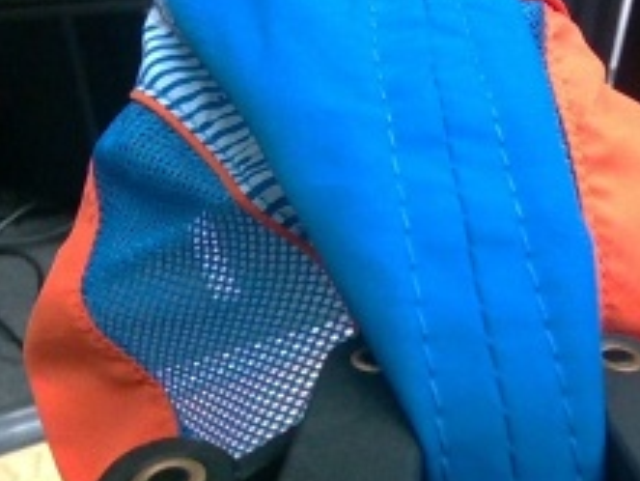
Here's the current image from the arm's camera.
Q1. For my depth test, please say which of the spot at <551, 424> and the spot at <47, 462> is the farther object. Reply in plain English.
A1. Farther: the spot at <47, 462>

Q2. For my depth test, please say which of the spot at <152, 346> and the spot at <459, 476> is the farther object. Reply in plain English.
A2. Farther: the spot at <152, 346>

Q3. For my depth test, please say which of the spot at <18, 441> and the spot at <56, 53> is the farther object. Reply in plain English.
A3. Farther: the spot at <56, 53>

